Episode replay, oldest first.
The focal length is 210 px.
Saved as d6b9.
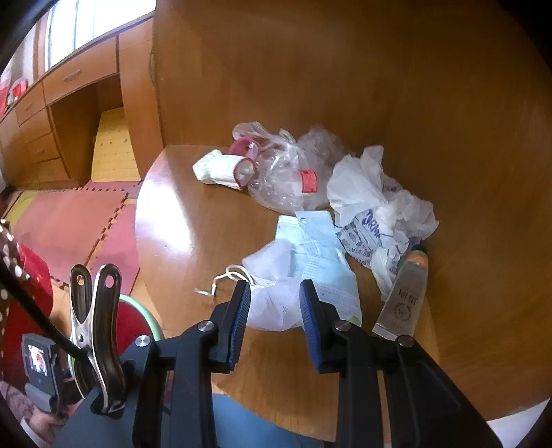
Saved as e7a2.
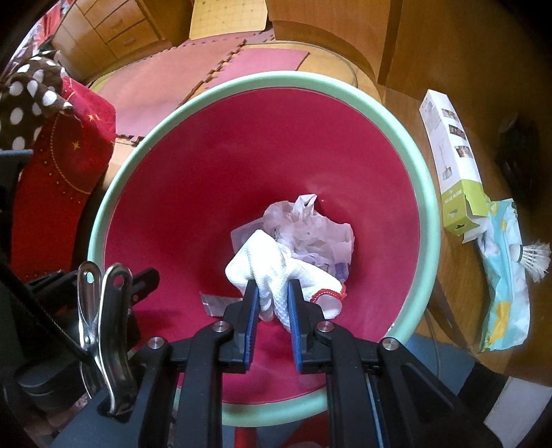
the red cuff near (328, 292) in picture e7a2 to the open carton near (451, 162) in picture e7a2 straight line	0.24 m
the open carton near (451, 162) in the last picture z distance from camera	0.19 m
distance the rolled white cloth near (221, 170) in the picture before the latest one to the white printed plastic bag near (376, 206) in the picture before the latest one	0.17 m
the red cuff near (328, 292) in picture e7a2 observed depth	0.12 m
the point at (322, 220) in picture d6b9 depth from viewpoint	0.21 m
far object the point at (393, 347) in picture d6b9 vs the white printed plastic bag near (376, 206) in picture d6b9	the white printed plastic bag near (376, 206) in picture d6b9
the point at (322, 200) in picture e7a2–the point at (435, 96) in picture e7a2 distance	0.26 m
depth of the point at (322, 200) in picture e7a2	0.26 m
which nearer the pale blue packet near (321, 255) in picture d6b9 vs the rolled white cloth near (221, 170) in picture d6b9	the pale blue packet
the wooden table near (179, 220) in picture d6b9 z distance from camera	0.22 m
